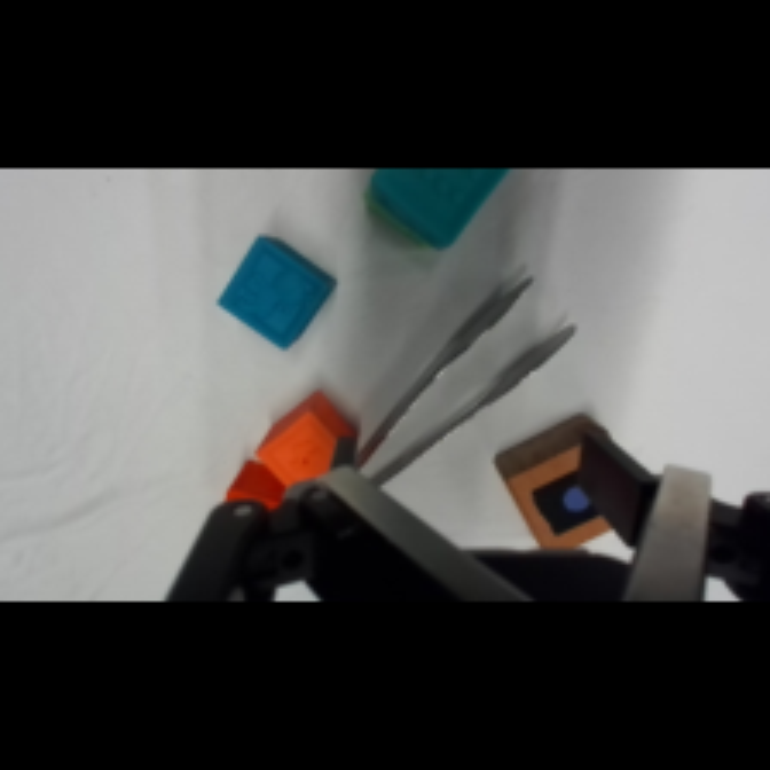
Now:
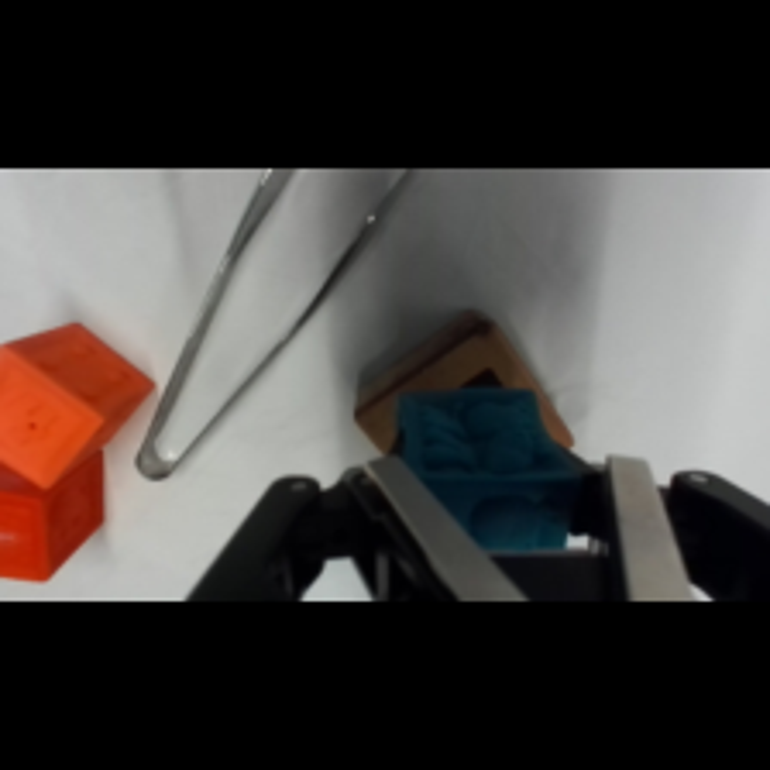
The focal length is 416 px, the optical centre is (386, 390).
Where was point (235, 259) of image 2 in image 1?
[440, 368]
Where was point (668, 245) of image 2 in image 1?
[714, 390]
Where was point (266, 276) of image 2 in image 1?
[453, 376]
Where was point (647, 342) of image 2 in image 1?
[693, 448]
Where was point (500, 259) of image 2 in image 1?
[606, 385]
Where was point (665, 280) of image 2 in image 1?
[709, 410]
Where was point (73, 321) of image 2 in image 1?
[317, 389]
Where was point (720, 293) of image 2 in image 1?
[743, 423]
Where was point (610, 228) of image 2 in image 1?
[678, 375]
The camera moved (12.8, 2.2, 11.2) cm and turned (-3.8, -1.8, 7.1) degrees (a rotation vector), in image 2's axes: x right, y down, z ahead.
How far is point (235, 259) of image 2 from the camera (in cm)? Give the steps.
In image 1: (440, 368)
Lens distortion: small
Without the rotation = (440, 368) rotated by (3.8, 1.8, -7.1) degrees = (449, 333)
Parallax in x = 449 - 235 = 214 px
Pixels from centre = 449 - 386 = 63 px
Depth = (focal length · move right - pixels from centre · move ahead) / parallax = (416 · 12.8 - 63 · 11.2) / 214 = (5324.8 - 705.6) / 214 = 4619.2 / 214 = 21.6 cm
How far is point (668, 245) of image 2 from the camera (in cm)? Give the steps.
In image 1: (714, 390)
Lens distortion: small
Without the rotation = (714, 390) rotated by (3.8, 1.8, -7.1) degrees = (733, 319)
Parallax in y = 319 - 245 = 74 px
Pixels from centre = 319 - 390 = -71 px
Depth = (focal length · move down - pixels from centre · move ahead) / parallax = (416 · 2.2 - (-71) · 11.2) / 74 = (915.2 - (-795.2)) / 74 = 1710.4 / 74 = 23.1 cm
